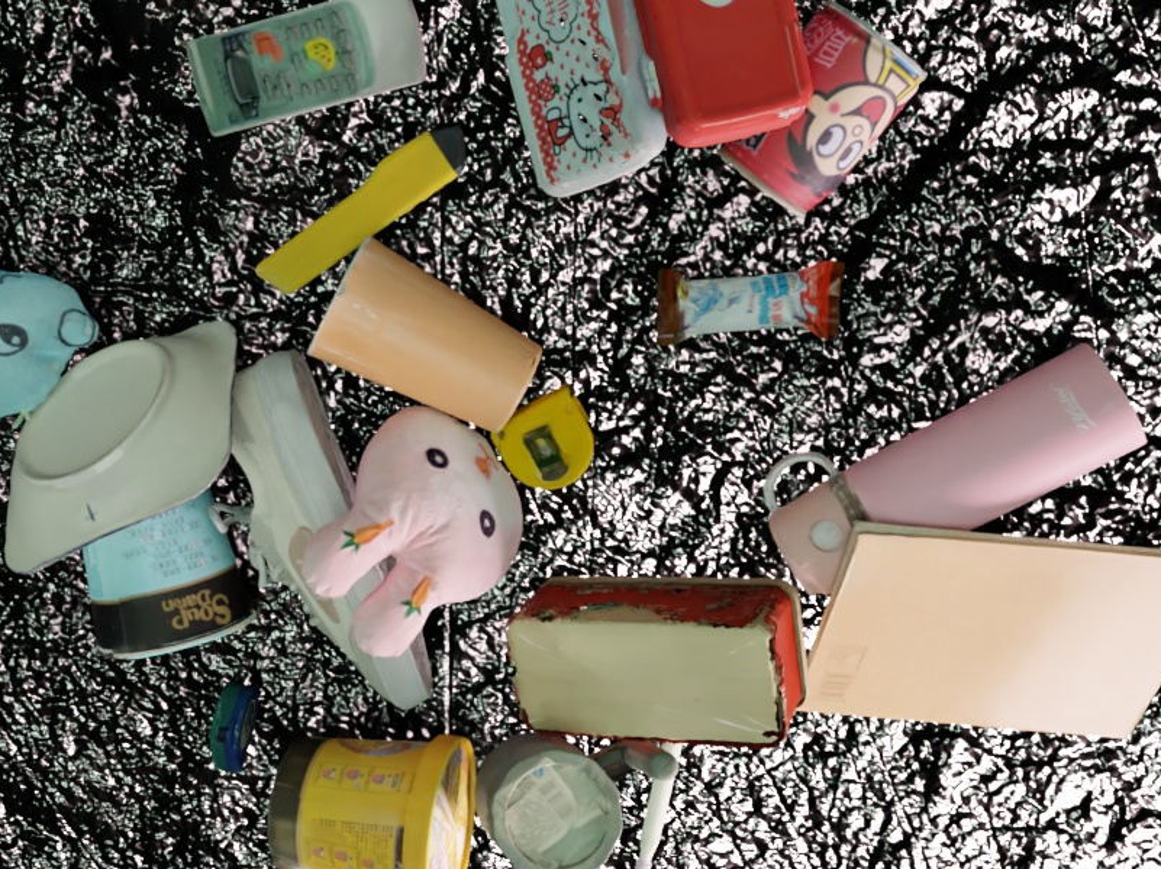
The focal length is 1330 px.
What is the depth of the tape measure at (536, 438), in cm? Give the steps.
Edge pixels: (502, 462), (587, 416)
Actual size across the line of sight ≈ 5.9 cm
Size in the image = √((587 - 502)² + (462 - 416)²) = 97 px
Depth = focal length × actual size / size in the image = 1330 × 5.9 / 97 = 80.9 cm
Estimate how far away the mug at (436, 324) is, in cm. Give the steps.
Edge pixels: (336, 293), (528, 387)
Actual size across the line of sight ≈ 12.6 cm
Size in the image = √((528 - 336)² + (387 - 293)²) = 214 px
Depth = focal length × actual size / size in the image = 1330 × 12.6 / 214 = 78.3 cm
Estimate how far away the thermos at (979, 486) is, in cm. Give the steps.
Edge pixels: (774, 539), (1121, 387)
Actual size across the line of sight ≈ 21.8 cm
Size in the image = √((1121 - 774)² + (539 - 387)²) = 379 px
Depth = focal length × actual size / size in the image = 1330 × 21.8 / 379 = 76.5 cm
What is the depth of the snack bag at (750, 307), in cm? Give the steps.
Edge pixels: (657, 309), (839, 300)
Actual size across the line of sight ≈ 10.5 cm
Size in the image = √((839 - 657)² + (309 - 300)²) = 182 px
Depth = focal length × actual size / size in the image = 1330 × 10.5 / 182 = 76.7 cm
